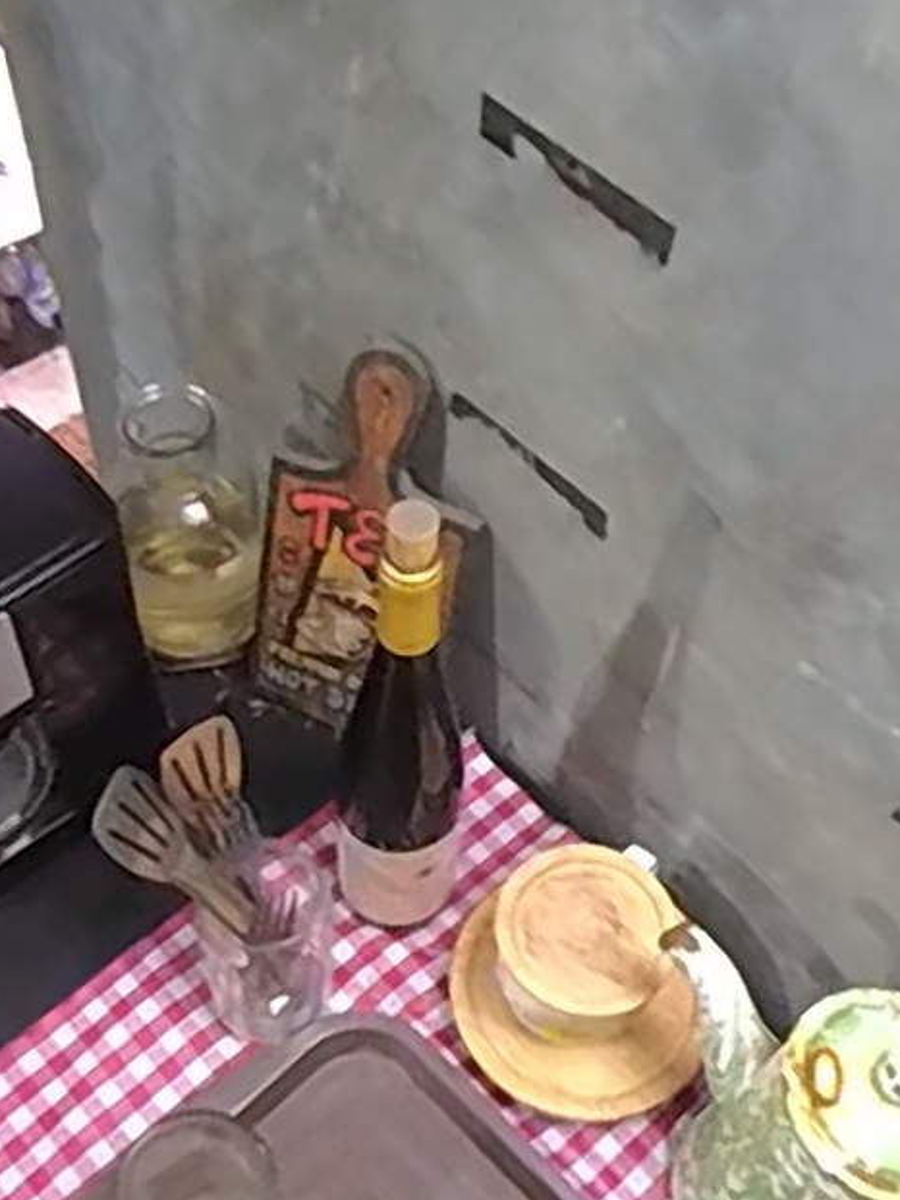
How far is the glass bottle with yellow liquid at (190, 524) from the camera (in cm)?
91.3
